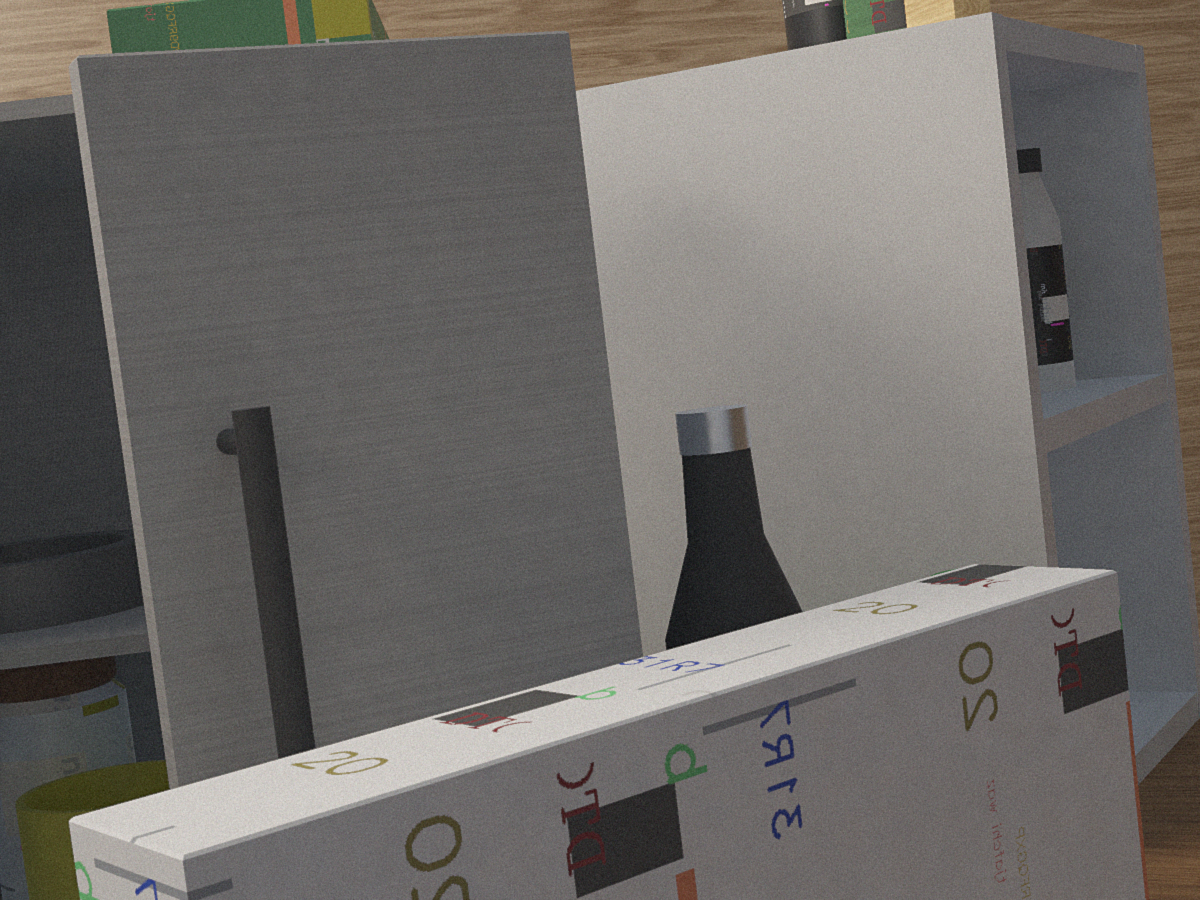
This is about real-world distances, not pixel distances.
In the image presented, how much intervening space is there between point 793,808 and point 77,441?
1.725 feet

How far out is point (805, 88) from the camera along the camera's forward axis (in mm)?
884

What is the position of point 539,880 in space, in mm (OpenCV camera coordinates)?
(-13, 93, 400)

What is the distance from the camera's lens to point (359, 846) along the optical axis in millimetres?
372

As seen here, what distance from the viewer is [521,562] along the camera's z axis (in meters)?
0.600

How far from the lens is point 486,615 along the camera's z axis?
23.44 inches

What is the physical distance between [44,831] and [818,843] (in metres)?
0.341

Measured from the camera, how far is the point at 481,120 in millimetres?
591

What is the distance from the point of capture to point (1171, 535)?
107.3cm

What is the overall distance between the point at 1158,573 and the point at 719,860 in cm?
71.1

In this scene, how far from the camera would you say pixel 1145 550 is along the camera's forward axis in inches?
42.57

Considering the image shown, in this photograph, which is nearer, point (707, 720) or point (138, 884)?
point (138, 884)

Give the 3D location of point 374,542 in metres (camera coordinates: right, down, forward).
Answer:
(-0.070, 0.029, 0.579)

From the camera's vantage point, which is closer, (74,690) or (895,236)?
(74,690)

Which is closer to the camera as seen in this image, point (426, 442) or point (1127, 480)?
point (426, 442)

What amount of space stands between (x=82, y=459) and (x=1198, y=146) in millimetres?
3826

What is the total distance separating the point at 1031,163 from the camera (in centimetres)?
102.5

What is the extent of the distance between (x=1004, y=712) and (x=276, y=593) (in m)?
0.205

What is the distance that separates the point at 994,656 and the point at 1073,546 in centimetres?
63.1

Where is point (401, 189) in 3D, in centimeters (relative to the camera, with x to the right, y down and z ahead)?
(-6.2, -8.1, 58.0)

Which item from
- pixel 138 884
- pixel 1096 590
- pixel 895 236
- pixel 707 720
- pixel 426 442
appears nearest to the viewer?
pixel 138 884

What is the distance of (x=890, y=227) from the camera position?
2.859ft

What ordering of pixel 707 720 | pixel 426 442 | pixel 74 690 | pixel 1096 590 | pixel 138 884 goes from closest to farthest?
pixel 138 884 → pixel 707 720 → pixel 1096 590 → pixel 426 442 → pixel 74 690
